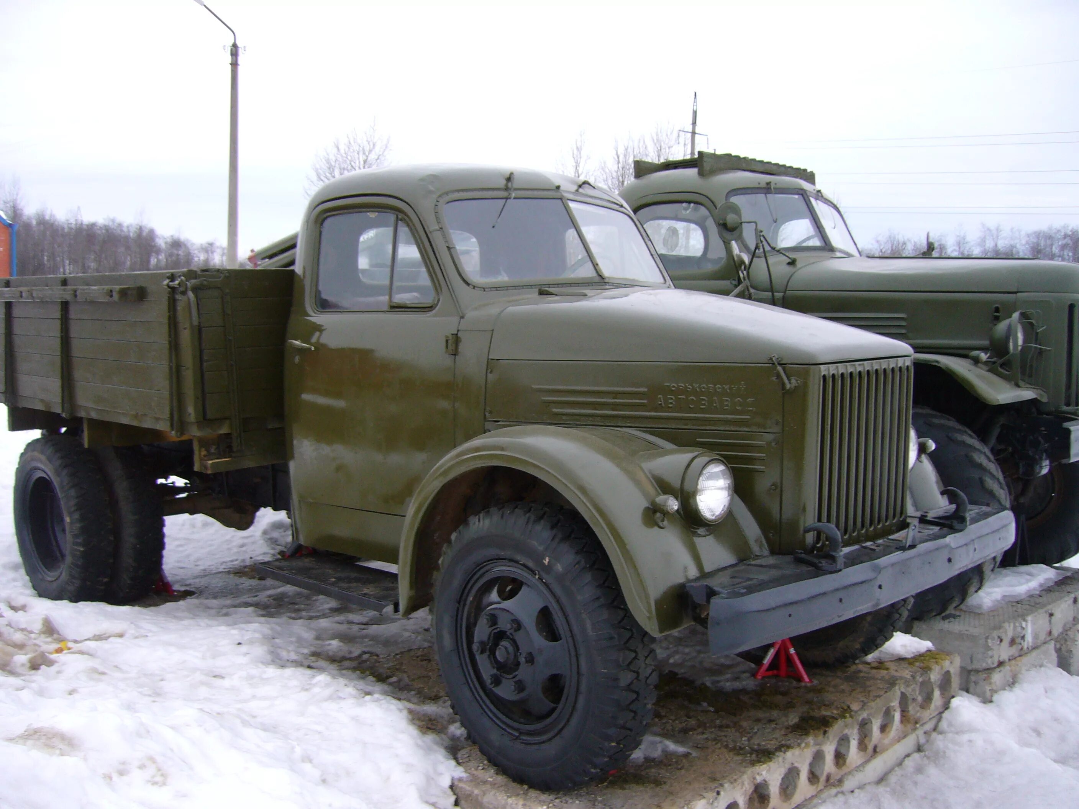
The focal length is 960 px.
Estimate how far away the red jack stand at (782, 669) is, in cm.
400.0
